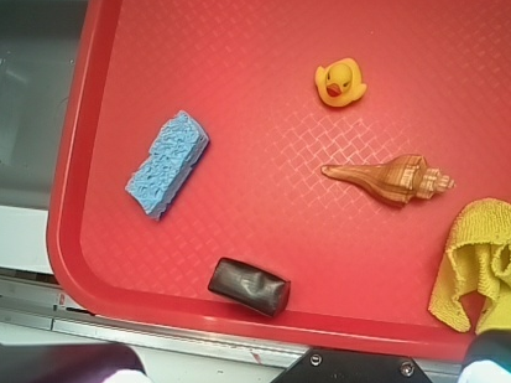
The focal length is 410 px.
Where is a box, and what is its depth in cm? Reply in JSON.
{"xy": [249, 284], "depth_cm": 23.7}
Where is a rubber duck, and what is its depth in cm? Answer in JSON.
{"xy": [339, 82], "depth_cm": 27.0}
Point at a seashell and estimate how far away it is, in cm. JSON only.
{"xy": [392, 179], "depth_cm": 26.2}
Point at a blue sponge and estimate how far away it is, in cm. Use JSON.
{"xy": [167, 162], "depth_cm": 27.1}
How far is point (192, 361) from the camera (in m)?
0.305
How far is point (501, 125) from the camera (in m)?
0.283
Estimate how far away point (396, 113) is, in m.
0.287
